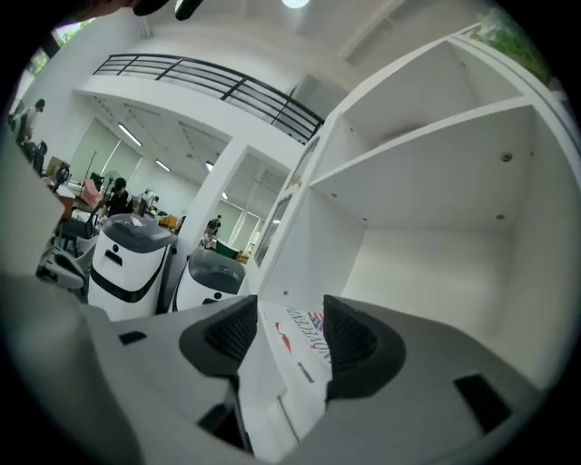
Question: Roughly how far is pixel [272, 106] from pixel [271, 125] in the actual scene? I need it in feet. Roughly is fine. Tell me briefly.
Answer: The distance of pixel [272, 106] from pixel [271, 125] is about 2 feet.

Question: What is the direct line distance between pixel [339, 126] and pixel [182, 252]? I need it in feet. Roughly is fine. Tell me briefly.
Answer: The distance separating pixel [339, 126] and pixel [182, 252] is roughly 6 feet.

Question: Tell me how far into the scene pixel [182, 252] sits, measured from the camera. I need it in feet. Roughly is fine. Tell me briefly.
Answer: From the viewpoint of this photo, pixel [182, 252] is 4 feet away.

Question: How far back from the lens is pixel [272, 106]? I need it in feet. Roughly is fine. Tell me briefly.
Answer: The distance from the camera to pixel [272, 106] is 6 feet.

